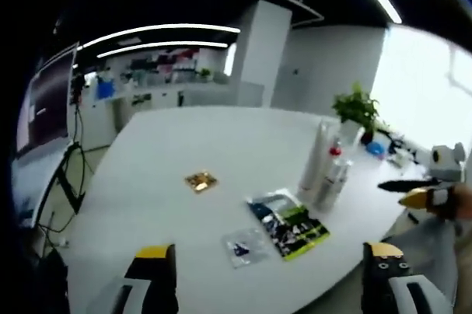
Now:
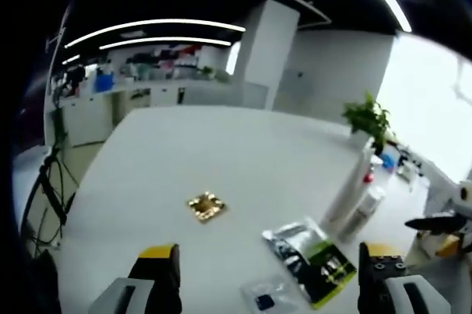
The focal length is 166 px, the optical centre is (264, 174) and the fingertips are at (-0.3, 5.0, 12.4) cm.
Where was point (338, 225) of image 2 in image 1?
[311, 194]
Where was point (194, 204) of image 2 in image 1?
[191, 179]
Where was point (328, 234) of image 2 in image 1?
[303, 201]
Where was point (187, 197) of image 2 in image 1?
[186, 174]
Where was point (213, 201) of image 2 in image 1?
[207, 177]
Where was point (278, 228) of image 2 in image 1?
[258, 195]
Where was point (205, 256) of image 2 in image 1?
[197, 215]
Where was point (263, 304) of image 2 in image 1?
[240, 251]
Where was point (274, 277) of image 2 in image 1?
[252, 231]
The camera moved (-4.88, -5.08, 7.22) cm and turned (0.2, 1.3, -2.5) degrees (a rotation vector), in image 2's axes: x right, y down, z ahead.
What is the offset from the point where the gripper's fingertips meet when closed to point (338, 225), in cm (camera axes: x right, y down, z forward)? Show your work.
Same point in image 1: (311, 194)
Lens distortion: too large to triangulate
Depth ≈ 30.0 cm
Right of the camera ≈ 15.1 cm
Down from the camera ≈ 10.3 cm
Offset = (right, down, depth) − fingertips = (15.1, 10.3, 30.0) − (-0.3, 5.0, 12.4) = (15.4, 5.3, 17.6) cm
Between the fingers? no
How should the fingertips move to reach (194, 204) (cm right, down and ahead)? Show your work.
Same point in image 1: (191, 179)
Lens distortion: too large to triangulate
Depth ≈ 29.2 cm
Right of the camera ≈ -13.4 cm
Down from the camera ≈ 5.7 cm
Offset = (right, down, depth) − fingertips = (-13.4, 5.7, 29.2) − (-0.3, 5.0, 12.4) = (-13.1, 0.7, 16.8) cm
Between the fingers? no
